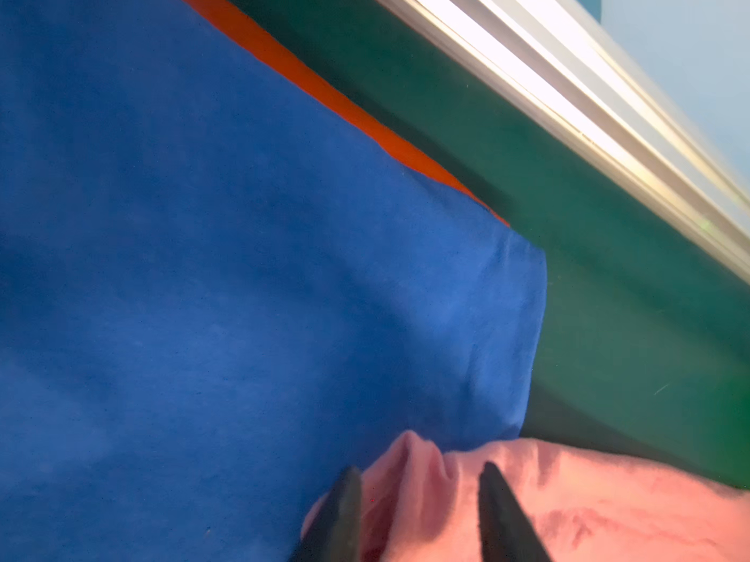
Gripper aimed at the folded royal blue t-shirt at (134,253), within 4 centimetres? Yes or no?
Answer: no
Would a 3 centimetres advance of the TCP along its approach vector fall short of the folded royal blue t-shirt at (134,253)? Yes or no?
Answer: yes
